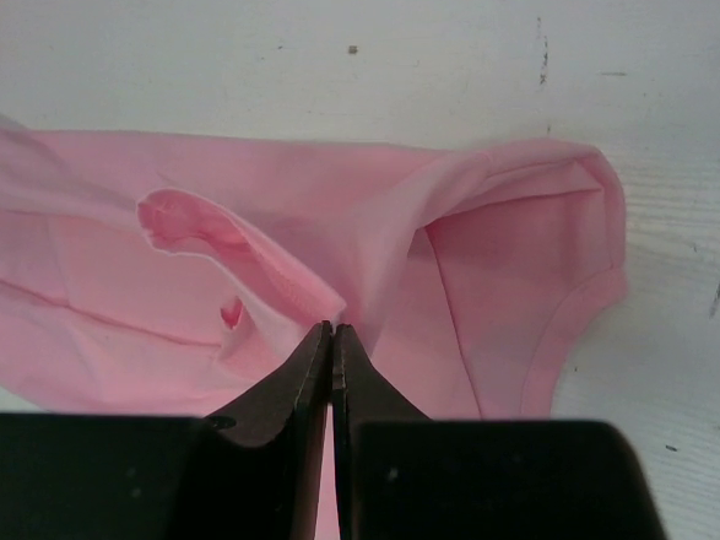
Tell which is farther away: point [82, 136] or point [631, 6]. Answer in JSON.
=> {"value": "point [82, 136]"}
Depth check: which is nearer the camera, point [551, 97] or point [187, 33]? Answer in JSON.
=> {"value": "point [551, 97]"}
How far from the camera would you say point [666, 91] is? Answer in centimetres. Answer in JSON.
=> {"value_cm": 21.5}
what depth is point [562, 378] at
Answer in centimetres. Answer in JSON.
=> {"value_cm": 23.6}
